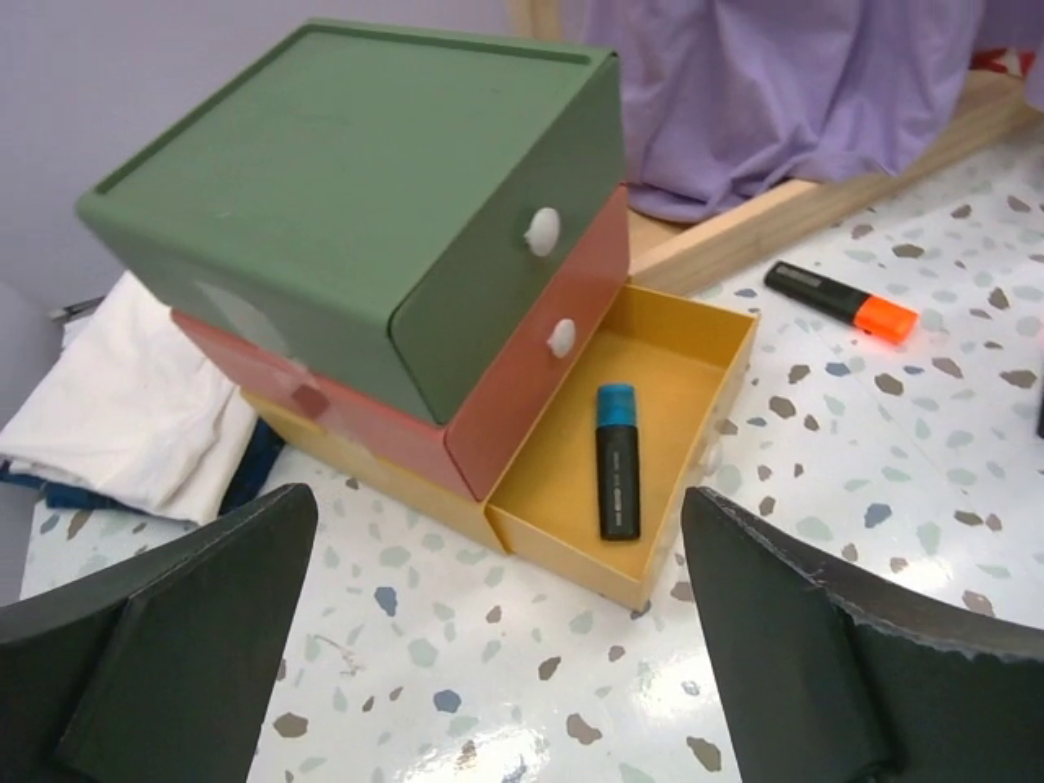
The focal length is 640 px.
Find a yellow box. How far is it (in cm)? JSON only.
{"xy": [682, 351], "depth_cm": 44.8}
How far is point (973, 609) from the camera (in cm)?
33.1
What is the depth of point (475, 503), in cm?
33.0
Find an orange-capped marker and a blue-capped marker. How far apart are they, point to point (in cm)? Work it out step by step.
Orange-capped marker: at (871, 314), depth ≈ 43.4 cm
Blue-capped marker: at (617, 411), depth ≈ 41.6 cm
Difference in the image plane ≈ 19.0 cm
Depth difference = 43.4 − 41.6 = 1.8 cm
Straight-line distance = √(difference in the image plane² + depth difference²) = √(19.0² + 1.8²) = 19.1 cm
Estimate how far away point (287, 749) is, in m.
0.352
